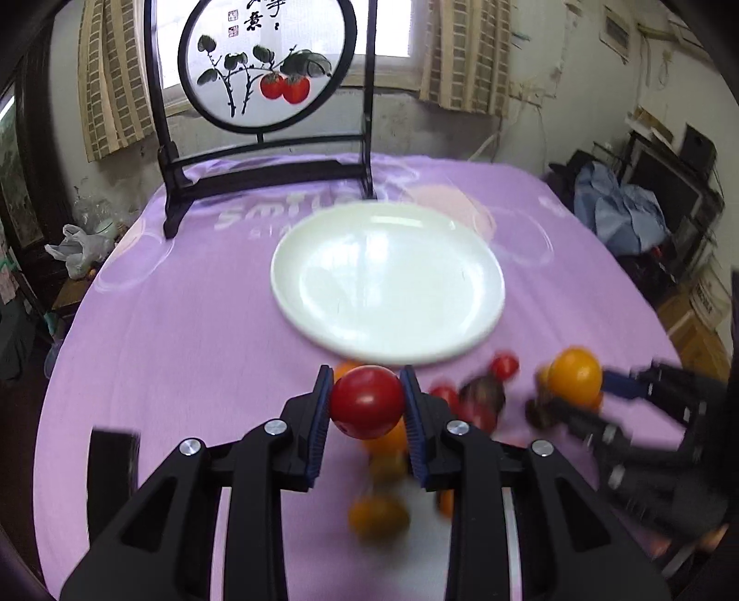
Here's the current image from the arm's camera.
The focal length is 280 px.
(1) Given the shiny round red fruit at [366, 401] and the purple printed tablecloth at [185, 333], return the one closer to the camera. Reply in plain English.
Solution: Of the shiny round red fruit at [366, 401] and the purple printed tablecloth at [185, 333], the one in front from the camera's view is the shiny round red fruit.
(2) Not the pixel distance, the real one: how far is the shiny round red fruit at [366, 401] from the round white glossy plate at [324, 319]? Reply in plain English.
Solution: From the shiny round red fruit at [366, 401] to the round white glossy plate at [324, 319] it is 186 millimeters.
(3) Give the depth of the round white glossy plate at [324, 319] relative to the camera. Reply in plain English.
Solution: The round white glossy plate at [324, 319] sits 277 millimeters from the camera.
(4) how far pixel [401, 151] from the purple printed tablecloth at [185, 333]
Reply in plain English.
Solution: The vector from pixel [401, 151] to the purple printed tablecloth at [185, 333] has a length of 1054 millimeters.
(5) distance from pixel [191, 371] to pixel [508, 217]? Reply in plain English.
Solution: The distance separating pixel [191, 371] and pixel [508, 217] is roughly 502 millimeters.
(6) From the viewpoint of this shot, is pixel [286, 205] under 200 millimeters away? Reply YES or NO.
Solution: NO
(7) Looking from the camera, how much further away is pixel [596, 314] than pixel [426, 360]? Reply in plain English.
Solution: Compared with pixel [426, 360], pixel [596, 314] is farther from the lens by 76 millimeters.
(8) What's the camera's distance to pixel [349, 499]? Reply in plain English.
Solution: The z-distance from the camera to pixel [349, 499] is 176 millimeters.
